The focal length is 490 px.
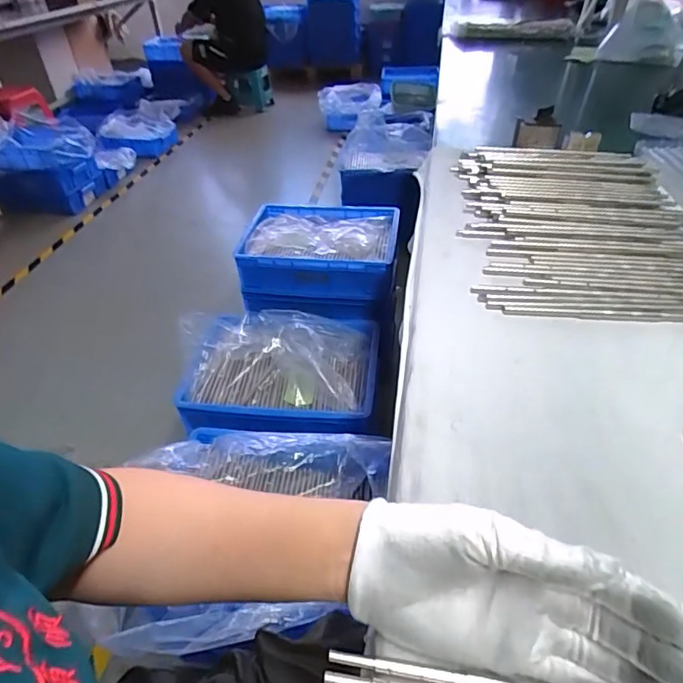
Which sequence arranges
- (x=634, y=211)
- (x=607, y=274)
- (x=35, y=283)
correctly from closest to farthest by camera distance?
(x=607, y=274) → (x=634, y=211) → (x=35, y=283)

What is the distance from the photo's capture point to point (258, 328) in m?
1.116

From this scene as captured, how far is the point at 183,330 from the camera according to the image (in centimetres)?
102.1

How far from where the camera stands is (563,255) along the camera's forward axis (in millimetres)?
533

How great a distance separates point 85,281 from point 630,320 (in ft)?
7.280

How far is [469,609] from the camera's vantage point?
0.244 m

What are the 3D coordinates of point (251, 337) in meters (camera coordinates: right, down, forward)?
(-0.201, -0.008, 1.097)

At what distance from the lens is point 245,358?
3.592 feet

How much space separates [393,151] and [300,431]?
1348 mm

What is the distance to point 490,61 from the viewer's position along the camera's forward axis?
1484 millimetres

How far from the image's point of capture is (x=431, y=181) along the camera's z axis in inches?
29.35

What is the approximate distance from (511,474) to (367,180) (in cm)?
165.9

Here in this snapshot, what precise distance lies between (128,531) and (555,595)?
239 millimetres

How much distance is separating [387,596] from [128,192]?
8.979ft

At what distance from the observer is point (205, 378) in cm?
105.5

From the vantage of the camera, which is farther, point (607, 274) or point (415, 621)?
point (607, 274)

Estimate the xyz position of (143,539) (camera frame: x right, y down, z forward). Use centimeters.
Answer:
(-11.8, 11.8, 29.1)

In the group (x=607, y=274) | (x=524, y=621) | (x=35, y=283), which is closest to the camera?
(x=524, y=621)

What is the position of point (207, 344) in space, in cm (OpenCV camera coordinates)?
(-28.5, 0.6, 104.1)

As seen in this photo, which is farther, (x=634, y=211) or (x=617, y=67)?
(x=617, y=67)

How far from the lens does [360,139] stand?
200.3cm

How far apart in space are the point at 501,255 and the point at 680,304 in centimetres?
17.8

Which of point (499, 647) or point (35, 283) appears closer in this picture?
point (499, 647)
